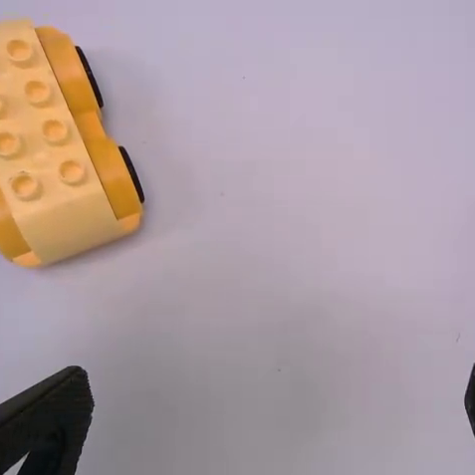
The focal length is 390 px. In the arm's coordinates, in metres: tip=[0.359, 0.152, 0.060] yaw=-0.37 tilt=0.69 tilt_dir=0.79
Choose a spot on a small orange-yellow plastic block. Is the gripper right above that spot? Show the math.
Small orange-yellow plastic block: at (31, 141)
Where the gripper would land: (214, 349)
Error right in the image ≈ -0.074 m
Error up in the image ≈ 0.077 m
Image right, in the arm's axes = (cos(yaw), sin(yaw)) = (cos(-0.37), sin(-0.37)) = (0.932, -0.362)
Image up, in the arm's axes = (-sin(yaw), cos(yaw)) = (0.362, 0.932)
Move = error right × image right + error up × image up = -0.074 × (0.932, -0.362) + 0.077 × (0.362, 0.932) = (-0.041, 0.099) m
Target = tip + move = (0.359, 0.152) + (-0.041, 0.099) = (0.318, 0.251) m
Length of the move = √((-0.041)² + 0.099²) = 0.107 m
Lined up (within 0.02 m)? 0.107 ≥ 0.02, so no
